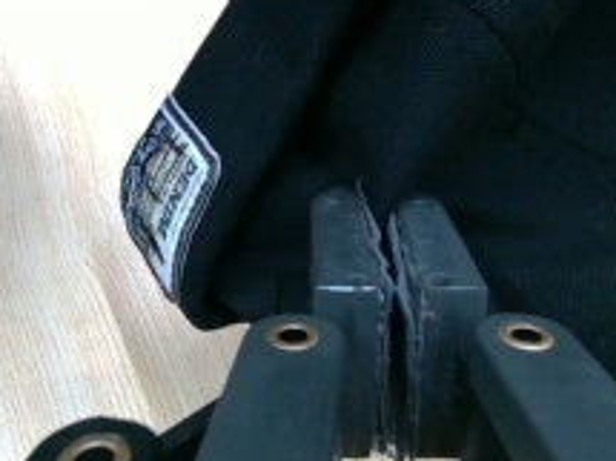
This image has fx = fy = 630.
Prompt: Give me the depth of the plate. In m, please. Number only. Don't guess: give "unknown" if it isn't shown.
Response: unknown

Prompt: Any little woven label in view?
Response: Yes.

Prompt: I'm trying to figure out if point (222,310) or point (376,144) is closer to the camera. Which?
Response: point (376,144)

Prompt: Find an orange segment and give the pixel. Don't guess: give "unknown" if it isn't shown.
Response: unknown

